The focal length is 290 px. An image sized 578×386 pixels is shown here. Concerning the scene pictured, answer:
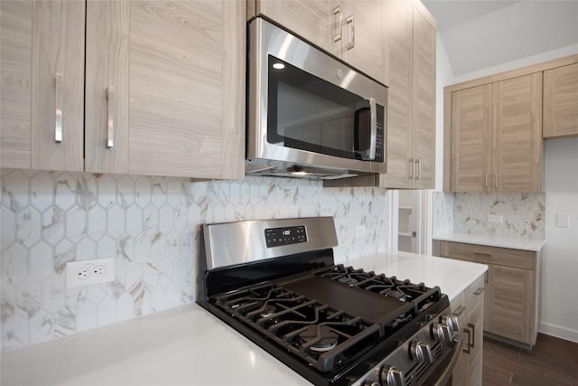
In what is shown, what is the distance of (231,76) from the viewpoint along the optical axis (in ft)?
2.76

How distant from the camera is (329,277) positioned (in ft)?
4.48

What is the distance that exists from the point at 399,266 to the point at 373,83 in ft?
3.43

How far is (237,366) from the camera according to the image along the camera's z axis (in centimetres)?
69

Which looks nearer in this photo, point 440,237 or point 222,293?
point 222,293

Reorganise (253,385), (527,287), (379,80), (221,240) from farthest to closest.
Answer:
(527,287) > (379,80) > (221,240) > (253,385)

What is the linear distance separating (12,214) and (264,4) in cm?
91

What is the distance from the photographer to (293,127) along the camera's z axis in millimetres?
958

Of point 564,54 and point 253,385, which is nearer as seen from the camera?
point 253,385

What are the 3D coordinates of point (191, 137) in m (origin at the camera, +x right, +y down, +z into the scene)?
(-0.26, -0.15, 0.76)

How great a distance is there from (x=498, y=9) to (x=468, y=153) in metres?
1.31

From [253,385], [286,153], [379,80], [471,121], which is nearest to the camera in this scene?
[253,385]

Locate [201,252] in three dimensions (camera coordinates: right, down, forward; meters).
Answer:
(-0.33, 0.22, 1.07)

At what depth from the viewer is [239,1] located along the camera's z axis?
2.82 ft

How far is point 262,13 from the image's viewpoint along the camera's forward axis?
2.82 feet

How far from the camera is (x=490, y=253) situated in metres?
2.64

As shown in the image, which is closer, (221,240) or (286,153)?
(286,153)

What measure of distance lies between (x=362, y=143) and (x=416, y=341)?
29.7 inches

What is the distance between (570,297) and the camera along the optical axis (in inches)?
105

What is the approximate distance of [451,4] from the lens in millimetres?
2523

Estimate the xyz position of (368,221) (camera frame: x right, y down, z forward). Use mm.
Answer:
(536, 196, 1938)

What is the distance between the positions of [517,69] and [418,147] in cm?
189

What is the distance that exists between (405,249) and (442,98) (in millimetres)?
1731
